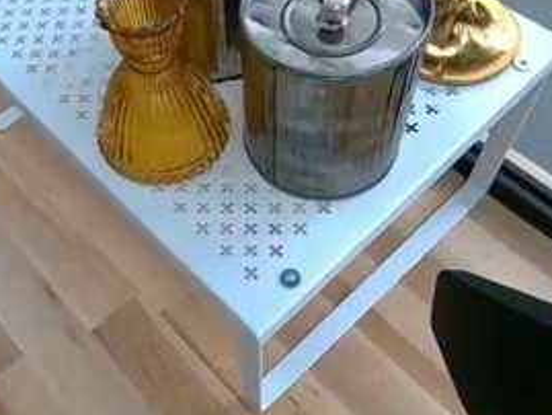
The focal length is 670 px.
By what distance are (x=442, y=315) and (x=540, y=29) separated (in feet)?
1.00

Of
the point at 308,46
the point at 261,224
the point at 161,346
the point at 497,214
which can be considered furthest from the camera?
the point at 497,214

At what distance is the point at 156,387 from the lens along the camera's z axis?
1.419 feet

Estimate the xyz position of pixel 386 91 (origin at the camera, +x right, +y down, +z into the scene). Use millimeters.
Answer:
(41, -45, 271)

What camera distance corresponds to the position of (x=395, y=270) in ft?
1.57

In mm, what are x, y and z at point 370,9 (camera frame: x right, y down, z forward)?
(36, -80, 275)

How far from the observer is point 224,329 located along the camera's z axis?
0.45 m

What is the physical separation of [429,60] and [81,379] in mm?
290

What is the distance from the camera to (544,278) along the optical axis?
47.9 cm

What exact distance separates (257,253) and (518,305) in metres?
0.22

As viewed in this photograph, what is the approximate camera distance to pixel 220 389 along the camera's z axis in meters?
0.43

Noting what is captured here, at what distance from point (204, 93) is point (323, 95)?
7.6 centimetres

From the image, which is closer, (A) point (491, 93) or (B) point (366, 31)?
(B) point (366, 31)

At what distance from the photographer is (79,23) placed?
0.38 m

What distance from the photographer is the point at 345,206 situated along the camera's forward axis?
0.32 m

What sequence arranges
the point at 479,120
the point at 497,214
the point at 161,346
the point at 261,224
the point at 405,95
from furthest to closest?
the point at 497,214
the point at 161,346
the point at 479,120
the point at 261,224
the point at 405,95

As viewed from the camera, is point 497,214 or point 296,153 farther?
point 497,214

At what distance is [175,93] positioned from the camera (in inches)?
11.95

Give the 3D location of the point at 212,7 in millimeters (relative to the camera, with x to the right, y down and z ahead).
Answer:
(-31, -95, 312)

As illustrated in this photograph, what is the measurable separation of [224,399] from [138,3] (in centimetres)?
26.2

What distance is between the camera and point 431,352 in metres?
0.45

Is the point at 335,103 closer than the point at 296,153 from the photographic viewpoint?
Yes
